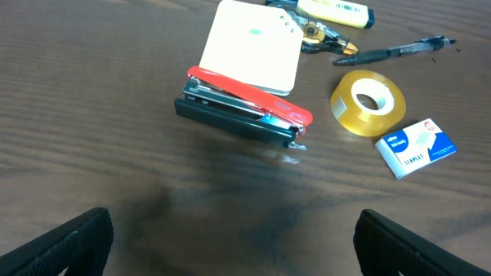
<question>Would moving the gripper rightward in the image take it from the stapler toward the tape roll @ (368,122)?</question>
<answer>yes</answer>
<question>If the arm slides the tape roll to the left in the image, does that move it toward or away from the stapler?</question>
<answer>toward</answer>
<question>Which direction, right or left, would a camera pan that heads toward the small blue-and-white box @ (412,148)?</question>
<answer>right</answer>
